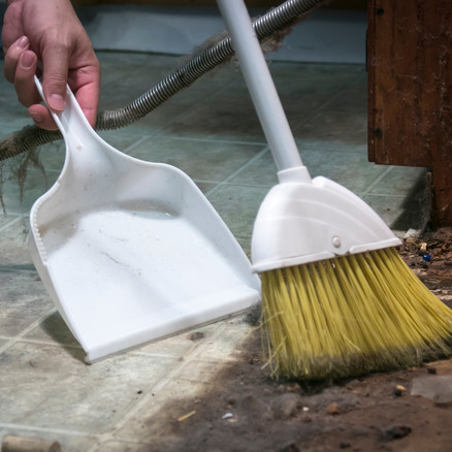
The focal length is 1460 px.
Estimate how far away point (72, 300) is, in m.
1.544
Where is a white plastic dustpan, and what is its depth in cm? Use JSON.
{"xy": [132, 247], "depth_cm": 161.8}
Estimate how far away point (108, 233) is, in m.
1.615
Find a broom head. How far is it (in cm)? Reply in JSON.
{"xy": [343, 289], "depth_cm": 142.3}
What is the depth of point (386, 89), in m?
1.768
